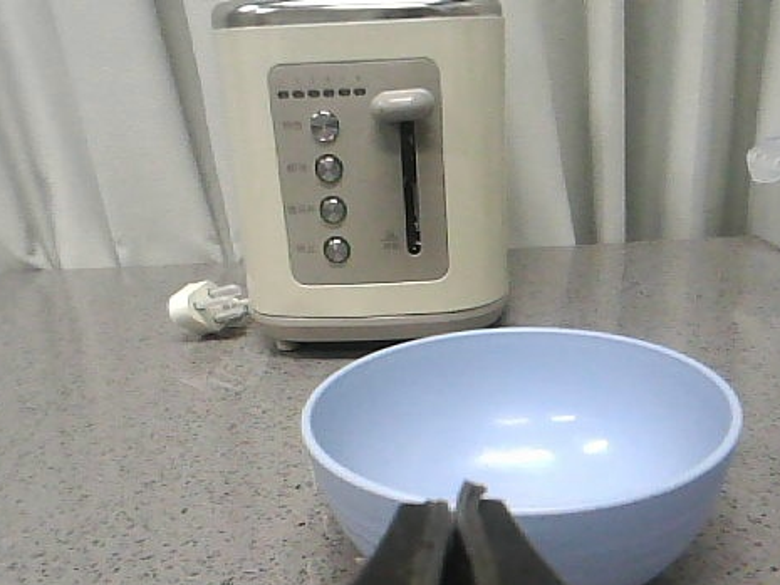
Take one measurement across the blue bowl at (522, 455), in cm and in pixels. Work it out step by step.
True size ≈ 12.6 cm
Edges: (307, 402), (715, 495)
Size in the image = √((715 − 307)² + (495 − 402)²) = 418 px
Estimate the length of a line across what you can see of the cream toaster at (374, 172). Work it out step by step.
True size ≈ 13.9 cm
Edges: (234, 175), (502, 171)
Size in the image = √((502 − 234)² + (175 − 171)²) = 268 px
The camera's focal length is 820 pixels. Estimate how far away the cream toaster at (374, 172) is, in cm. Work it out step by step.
Distance = focal length × true size / size in the image = 820 × 13.9 / 268 = 42.5 cm
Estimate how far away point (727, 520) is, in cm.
29.0
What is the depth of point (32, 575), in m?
0.281
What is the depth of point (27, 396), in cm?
43.3
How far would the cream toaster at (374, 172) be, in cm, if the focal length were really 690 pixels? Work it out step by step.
Distance = focal length × true size / size in the image = 690 × 13.9 / 268 = 35.8 cm
